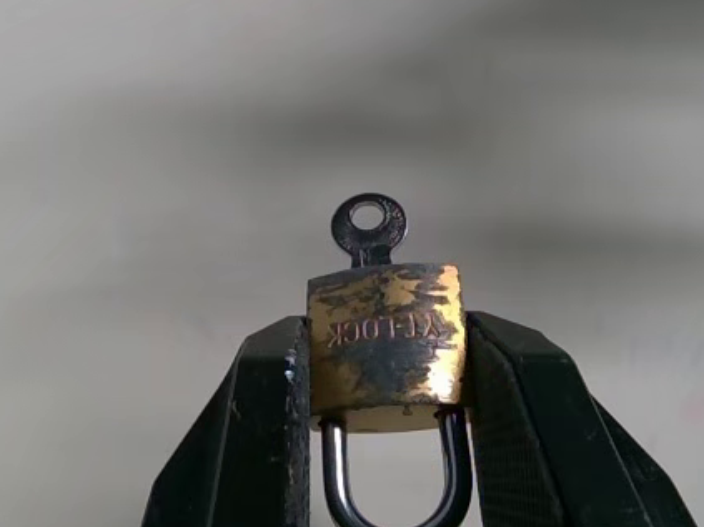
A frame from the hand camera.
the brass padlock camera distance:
8.9 cm
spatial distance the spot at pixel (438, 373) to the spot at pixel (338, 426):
1.6 cm
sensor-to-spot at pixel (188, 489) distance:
6.3 cm
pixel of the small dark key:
(366, 225)
